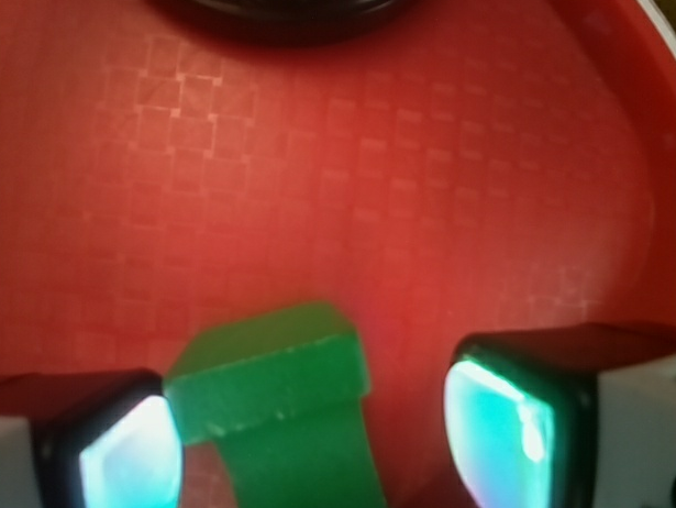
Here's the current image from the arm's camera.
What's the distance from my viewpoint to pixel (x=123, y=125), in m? 0.076 metres
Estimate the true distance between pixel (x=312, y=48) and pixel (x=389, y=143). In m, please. 0.028 metres
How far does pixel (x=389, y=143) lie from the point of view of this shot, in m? 0.086 metres
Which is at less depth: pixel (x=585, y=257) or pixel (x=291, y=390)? pixel (x=291, y=390)
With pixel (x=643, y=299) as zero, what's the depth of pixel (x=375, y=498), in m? -0.028 metres
